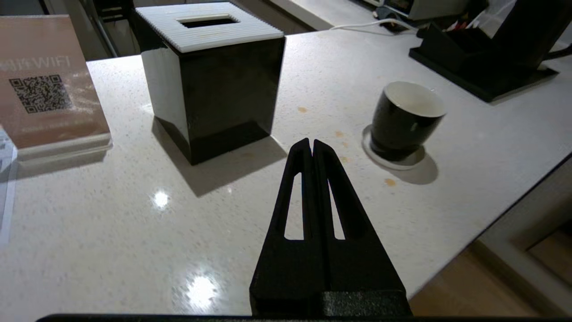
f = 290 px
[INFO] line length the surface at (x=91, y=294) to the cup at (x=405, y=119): 15.4 inches
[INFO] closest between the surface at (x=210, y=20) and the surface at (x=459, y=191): the surface at (x=210, y=20)
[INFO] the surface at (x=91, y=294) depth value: 9.7 inches
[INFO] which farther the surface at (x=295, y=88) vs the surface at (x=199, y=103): the surface at (x=295, y=88)
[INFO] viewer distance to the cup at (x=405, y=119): 15.2 inches
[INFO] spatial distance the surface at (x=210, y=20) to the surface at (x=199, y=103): 4.5 inches
